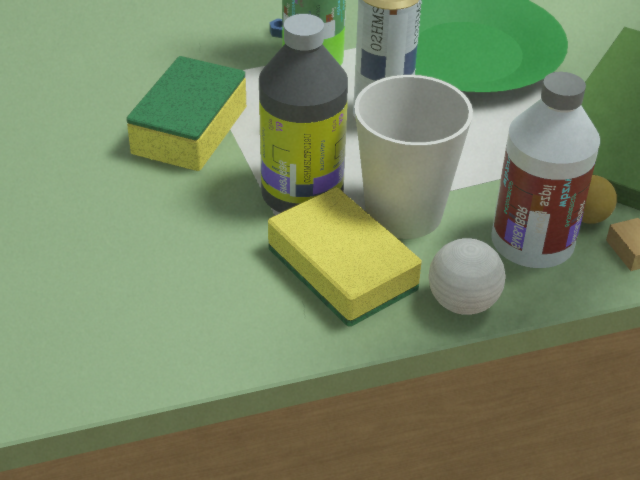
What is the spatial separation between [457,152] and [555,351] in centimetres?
111.1

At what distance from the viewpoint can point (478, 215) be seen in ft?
3.00

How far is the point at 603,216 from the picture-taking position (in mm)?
888

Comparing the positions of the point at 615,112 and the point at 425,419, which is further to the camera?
the point at 425,419

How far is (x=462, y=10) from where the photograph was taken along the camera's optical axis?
113.1 centimetres

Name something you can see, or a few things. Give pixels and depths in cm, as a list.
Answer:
- cup (410, 168): 82.7 cm
- ball (466, 276): 79.2 cm

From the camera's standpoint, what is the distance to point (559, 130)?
0.79 m

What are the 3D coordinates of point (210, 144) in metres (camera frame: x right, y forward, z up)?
(-0.095, 0.953, 0.083)

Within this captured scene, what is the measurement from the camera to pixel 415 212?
86.6cm

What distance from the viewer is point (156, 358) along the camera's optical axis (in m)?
0.79

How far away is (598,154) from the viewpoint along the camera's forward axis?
944 millimetres

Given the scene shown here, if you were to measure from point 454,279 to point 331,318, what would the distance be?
0.10 metres

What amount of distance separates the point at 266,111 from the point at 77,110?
24.2cm

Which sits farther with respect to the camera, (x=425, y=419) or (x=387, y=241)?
(x=425, y=419)

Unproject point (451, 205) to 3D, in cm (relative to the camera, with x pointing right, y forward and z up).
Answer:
(11.0, 92.2, 2.9)

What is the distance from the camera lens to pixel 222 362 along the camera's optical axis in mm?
792

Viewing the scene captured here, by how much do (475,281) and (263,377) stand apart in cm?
16.7

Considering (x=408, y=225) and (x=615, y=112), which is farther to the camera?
(x=615, y=112)
